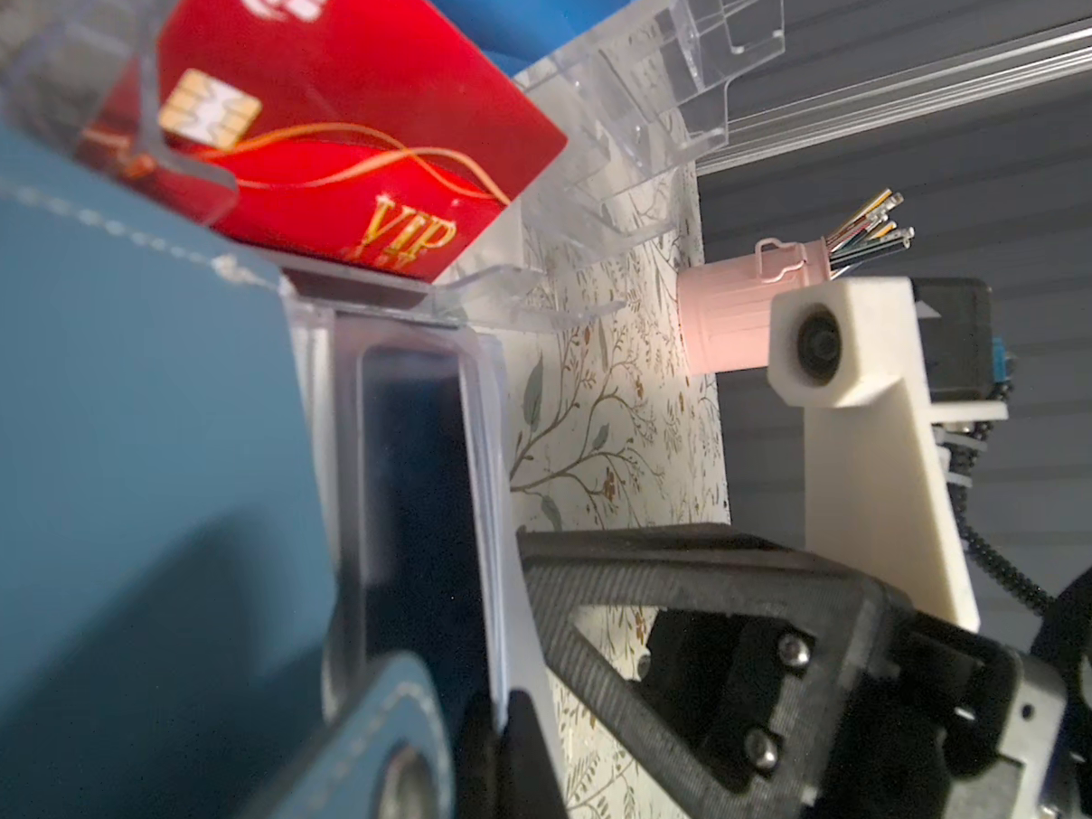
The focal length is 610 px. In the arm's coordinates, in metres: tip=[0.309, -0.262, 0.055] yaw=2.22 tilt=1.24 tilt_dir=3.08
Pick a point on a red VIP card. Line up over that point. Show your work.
Red VIP card: at (324, 87)
Going straight down, the gripper lands at: (289, 713)
Error right in the picture: about -0.045 m (as if seen from straight overhead; perspective puts the point's pixel right of the landing spot)
Error up in the picture: about 0.081 m
Picture right, in the arm's axes = (cos(yaw), sin(yaw)) = (cos(2.22), sin(2.22)) = (-0.605, 0.797)
Picture up, in the arm's axes = (-sin(yaw), cos(yaw)) = (-0.797, -0.605)
Move = error right * picture right + error up * picture up = -0.045 * (-0.605, 0.797) + 0.081 * (-0.797, -0.605) = (-0.037, -0.085) m
Goal = tip + move = (0.309, -0.262) + (-0.037, -0.085) = (0.272, -0.347) m
Distance to move = sqrt((-0.037)^2 + (-0.085)^2) = 0.093 m
Lined up before the move (within 0.02 m)? 0.093 >= 0.02, so no
